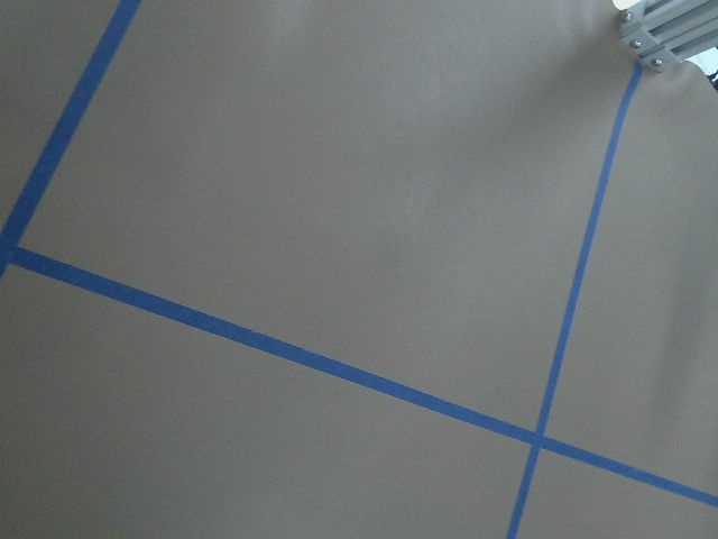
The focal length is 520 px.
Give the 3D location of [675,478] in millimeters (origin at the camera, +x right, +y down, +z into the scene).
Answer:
(302, 198, 495)

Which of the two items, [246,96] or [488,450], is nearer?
[246,96]

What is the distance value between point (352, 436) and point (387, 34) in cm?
29.1

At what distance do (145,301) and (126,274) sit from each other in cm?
1.9

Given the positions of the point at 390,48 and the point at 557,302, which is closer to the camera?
the point at 390,48

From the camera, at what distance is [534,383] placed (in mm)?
428

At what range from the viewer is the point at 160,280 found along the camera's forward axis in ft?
1.026

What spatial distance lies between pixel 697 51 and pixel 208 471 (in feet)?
1.748

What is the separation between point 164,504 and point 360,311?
170 mm

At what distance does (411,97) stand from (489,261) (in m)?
0.140

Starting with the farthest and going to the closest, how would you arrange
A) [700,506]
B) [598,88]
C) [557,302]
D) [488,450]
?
[700,506] > [598,88] > [557,302] > [488,450]

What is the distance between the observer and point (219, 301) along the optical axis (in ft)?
1.071

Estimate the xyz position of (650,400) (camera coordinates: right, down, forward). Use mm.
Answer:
(271, 120, 484)

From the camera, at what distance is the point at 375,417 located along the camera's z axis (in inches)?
14.45

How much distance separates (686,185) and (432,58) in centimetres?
30.4

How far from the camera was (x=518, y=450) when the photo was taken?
1.372ft

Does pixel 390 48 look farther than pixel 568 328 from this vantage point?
No

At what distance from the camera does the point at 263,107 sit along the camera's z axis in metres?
0.343

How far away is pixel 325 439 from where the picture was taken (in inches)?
13.84

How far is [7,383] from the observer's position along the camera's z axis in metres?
0.279

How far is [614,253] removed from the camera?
0.472m

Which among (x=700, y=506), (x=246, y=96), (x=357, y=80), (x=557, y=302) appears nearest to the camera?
(x=246, y=96)

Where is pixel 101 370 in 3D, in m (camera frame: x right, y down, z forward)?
(-0.147, 0.056, 0.298)
